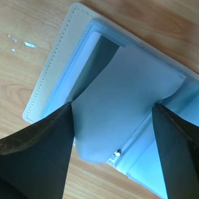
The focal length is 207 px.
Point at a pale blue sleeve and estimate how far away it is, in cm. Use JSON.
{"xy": [122, 93], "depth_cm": 12.9}
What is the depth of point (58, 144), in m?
0.095
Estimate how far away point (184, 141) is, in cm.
8.0
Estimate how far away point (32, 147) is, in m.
0.070
